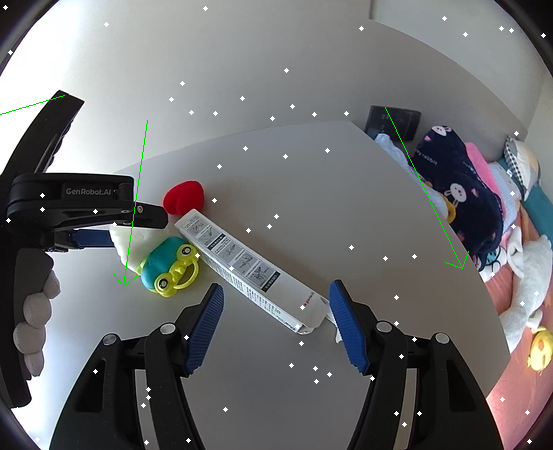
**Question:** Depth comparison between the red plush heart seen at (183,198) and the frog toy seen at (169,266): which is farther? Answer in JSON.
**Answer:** {"estimate": "red plush heart"}

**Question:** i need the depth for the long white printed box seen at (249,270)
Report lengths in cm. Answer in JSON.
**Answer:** {"estimate_cm": 15.7}

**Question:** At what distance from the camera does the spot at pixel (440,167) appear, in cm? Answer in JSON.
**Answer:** {"estimate_cm": 34.2}

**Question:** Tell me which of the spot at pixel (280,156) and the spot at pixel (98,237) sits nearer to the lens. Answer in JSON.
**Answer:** {"estimate": "spot at pixel (98,237)"}

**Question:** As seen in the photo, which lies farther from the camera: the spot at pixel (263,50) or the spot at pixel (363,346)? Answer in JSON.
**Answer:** {"estimate": "spot at pixel (263,50)"}

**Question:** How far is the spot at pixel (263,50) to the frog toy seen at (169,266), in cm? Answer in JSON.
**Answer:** {"estimate_cm": 29.6}

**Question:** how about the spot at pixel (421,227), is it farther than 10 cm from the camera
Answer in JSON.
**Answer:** {"estimate": true}

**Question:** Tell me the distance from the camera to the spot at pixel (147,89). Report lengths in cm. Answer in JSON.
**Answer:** {"estimate_cm": 20.2}

